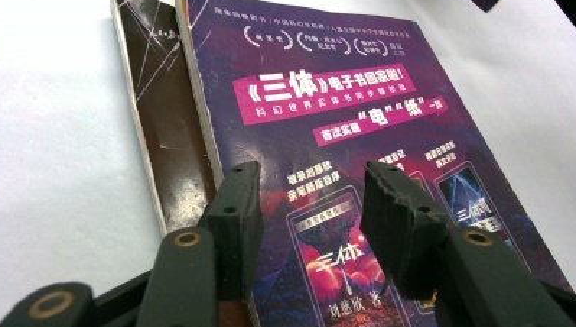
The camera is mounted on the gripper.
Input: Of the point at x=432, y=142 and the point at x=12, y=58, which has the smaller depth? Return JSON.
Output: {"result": "point at x=12, y=58"}
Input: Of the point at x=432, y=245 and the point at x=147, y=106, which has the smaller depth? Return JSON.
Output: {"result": "point at x=432, y=245"}
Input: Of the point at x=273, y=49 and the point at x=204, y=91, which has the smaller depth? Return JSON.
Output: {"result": "point at x=204, y=91"}
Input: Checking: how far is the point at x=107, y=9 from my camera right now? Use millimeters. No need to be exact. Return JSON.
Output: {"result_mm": 156}
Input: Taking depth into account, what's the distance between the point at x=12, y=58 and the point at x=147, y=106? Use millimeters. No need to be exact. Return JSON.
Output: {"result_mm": 57}
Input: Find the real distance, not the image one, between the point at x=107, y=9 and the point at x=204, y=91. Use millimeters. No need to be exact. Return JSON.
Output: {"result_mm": 72}
